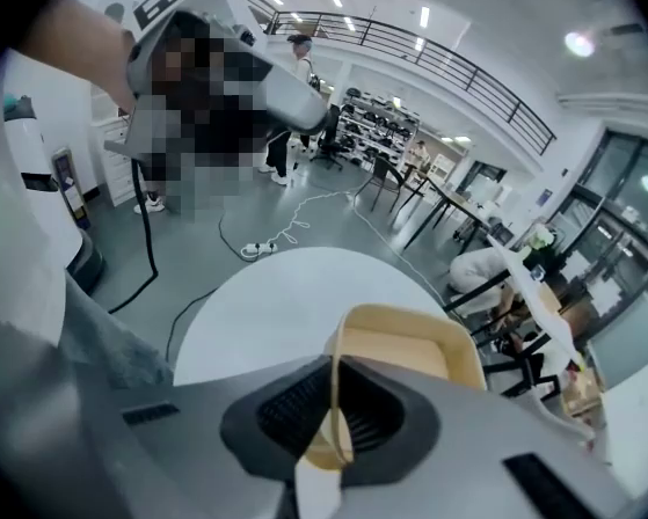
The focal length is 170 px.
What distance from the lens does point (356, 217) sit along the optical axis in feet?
6.726

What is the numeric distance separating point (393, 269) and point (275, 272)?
0.882 feet

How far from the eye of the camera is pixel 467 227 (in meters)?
2.502

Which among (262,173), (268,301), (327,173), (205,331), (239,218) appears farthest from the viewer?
(327,173)

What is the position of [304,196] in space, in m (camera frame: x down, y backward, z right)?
(-0.761, -2.053, -0.242)

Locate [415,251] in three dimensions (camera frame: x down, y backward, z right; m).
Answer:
(-0.097, -1.914, 1.082)

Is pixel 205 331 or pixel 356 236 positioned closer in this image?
pixel 205 331

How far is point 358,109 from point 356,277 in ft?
15.835

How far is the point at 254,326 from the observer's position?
0.235 m

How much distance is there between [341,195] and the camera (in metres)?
2.395

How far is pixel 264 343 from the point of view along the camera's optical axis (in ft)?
0.731

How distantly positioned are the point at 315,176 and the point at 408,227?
163.3 centimetres

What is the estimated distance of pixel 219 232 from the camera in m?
1.264

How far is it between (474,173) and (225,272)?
752.2 cm

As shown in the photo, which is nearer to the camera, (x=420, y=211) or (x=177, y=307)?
(x=177, y=307)

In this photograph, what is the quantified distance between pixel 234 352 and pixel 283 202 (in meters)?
1.804

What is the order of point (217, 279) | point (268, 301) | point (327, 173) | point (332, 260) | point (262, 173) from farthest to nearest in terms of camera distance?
point (327, 173) > point (262, 173) > point (217, 279) > point (332, 260) > point (268, 301)

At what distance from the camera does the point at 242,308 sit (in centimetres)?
24.8

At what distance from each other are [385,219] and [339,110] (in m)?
2.133

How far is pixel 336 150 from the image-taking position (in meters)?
3.006

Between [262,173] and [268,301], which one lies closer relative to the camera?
[268,301]

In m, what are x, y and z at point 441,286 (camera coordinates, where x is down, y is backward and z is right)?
(0.277, -1.579, 1.213)

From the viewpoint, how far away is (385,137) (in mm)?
3638
